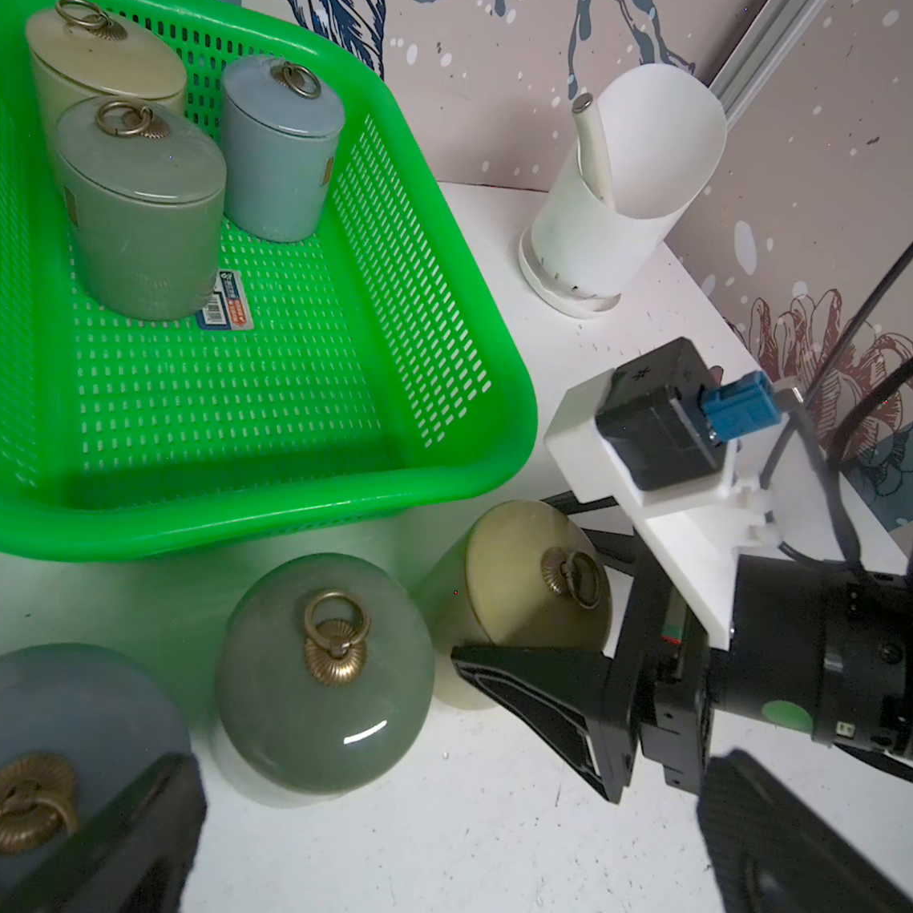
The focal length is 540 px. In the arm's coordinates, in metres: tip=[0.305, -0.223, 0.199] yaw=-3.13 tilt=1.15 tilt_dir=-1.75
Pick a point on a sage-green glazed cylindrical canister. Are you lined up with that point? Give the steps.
Sage-green glazed cylindrical canister: at (328, 712)
Spot straight below the gripper: (284, 847)
Gap right in the image ~ -0.006 m, after correcting for the viewing angle (in raw pixels, the point is right of the landing spot)
Gap up in the image ~ 0.030 m
Image right, in the arm's axes = (cos(yaw), sin(yaw)) = (cos(-3.13), sin(-3.13)) = (-1.000, -0.012)
Image up, in the arm's axes = (-sin(yaw), cos(yaw)) = (0.012, -1.000)
Move = gap right * image right + gap up * image up = -0.006 * (-1.000, -0.012) + 0.030 * (0.012, -1.000) = (0.006, -0.030) m
Target = tip + move = (0.305, -0.223) + (0.006, -0.030) = (0.311, -0.253) m
Distance to move = sqrt(0.006**2 + (-0.030)**2) = 0.031 m
Lined up (within 0.02 m)? 0.031 >= 0.02, so no
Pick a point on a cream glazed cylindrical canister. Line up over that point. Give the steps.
Cream glazed cylindrical canister: at (529, 579)
Spot straight below the gripper: (284, 847)
Gap right in the image ~ 0.075 m
Gap up in the image ~ 0.089 m
Image right, in the arm's axes = (cos(yaw), sin(yaw)) = (cos(-3.13), sin(-3.13)) = (-1.000, -0.012)
Image up, in the arm's axes = (-sin(yaw), cos(yaw)) = (0.012, -1.000)
Move = gap right * image right + gap up * image up = 0.075 * (-1.000, -0.012) + 0.089 * (0.012, -1.000) = (-0.074, -0.090) m
Target = tip + move = (0.305, -0.223) + (-0.074, -0.090) = (0.231, -0.313) m
Distance to move = sqrt((-0.074)**2 + (-0.090)**2) = 0.117 m
Lined up before the move (within 0.02 m)? 0.117 >= 0.02, so no
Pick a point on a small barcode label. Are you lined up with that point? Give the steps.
Small barcode label: at (224, 305)
Spot straight below the gripper: (284, 847)
Gap right in the image ~ -0.094 m
Gap up in the image ~ 0.281 m
Image right, in the arm's axes = (cos(yaw), sin(yaw)) = (cos(-3.13), sin(-3.13)) = (-1.000, -0.012)
Image up, in the arm's axes = (-sin(yaw), cos(yaw)) = (0.012, -1.000)
Move = gap right * image right + gap up * image up = -0.094 * (-1.000, -0.012) + 0.281 * (0.012, -1.000) = (0.097, -0.280) m
Target = tip + move = (0.305, -0.223) + (0.097, -0.280) = (0.402, -0.503) m
Distance to move = sqrt(0.097**2 + (-0.280)**2) = 0.296 m
Lined up (within 0.02 m)? 0.296 >= 0.02, so no
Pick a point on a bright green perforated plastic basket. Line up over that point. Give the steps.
Bright green perforated plastic basket: at (194, 528)
Spot straight below the gripper: (284, 847)
Gap right in the image ~ -0.061 m
Gap up in the image ~ 0.080 m
Image right, in the arm's axes = (cos(yaw), sin(yaw)) = (cos(-3.13), sin(-3.13)) = (-1.000, -0.012)
Image up, in the arm's axes = (-sin(yaw), cos(yaw)) = (0.012, -1.000)
Move = gap right * image right + gap up * image up = -0.061 * (-1.000, -0.012) + 0.080 * (0.012, -1.000) = (0.062, -0.079) m
Target = tip + move = (0.305, -0.223) + (0.062, -0.079) = (0.367, -0.302) m
Distance to move = sqrt(0.062**2 + (-0.079)**2) = 0.100 m
Lined up before the move (within 0.02 m)? 0.100 >= 0.02, so no
